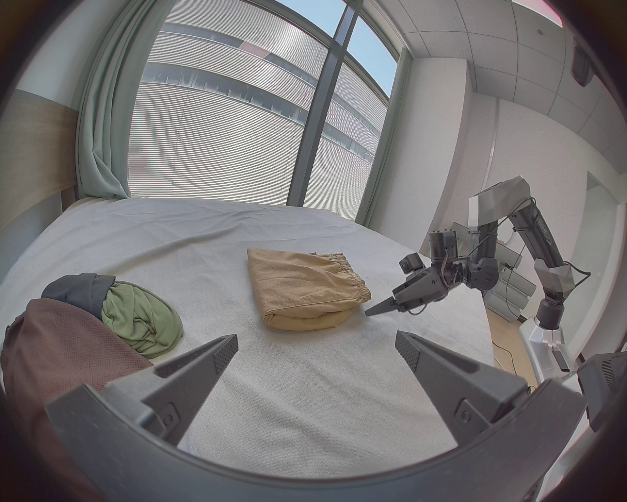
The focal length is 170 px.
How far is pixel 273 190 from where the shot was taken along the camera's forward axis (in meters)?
1.369

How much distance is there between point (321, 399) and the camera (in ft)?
0.567

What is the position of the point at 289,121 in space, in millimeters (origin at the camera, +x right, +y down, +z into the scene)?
(-192, -1062, 1165)

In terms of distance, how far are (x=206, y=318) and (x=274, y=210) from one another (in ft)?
3.016

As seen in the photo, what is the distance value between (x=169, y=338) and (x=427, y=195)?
2.225 metres

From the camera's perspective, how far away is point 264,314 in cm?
23.8

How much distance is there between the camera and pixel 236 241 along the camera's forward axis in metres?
0.505

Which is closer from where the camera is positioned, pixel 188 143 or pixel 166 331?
pixel 166 331

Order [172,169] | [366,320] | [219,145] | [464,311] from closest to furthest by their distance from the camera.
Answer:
[366,320] → [464,311] → [172,169] → [219,145]

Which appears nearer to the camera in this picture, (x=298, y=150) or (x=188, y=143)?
(x=188, y=143)

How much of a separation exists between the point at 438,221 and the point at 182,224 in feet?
7.905

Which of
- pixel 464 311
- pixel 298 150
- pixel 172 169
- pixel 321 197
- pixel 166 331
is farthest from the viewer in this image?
pixel 321 197

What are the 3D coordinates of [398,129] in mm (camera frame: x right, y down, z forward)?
(1048, -1509, 1668)

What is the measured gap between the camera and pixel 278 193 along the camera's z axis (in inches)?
55.77

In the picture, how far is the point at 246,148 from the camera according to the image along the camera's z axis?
1.050 meters

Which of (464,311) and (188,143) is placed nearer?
(464,311)

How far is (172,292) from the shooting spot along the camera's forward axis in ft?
0.812

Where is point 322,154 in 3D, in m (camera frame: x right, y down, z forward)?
(0.088, -0.892, 1.429)

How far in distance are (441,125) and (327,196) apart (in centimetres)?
163.4

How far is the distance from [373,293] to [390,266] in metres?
0.268

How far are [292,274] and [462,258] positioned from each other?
337 millimetres

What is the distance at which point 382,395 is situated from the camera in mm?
188

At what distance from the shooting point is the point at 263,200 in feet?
4.401
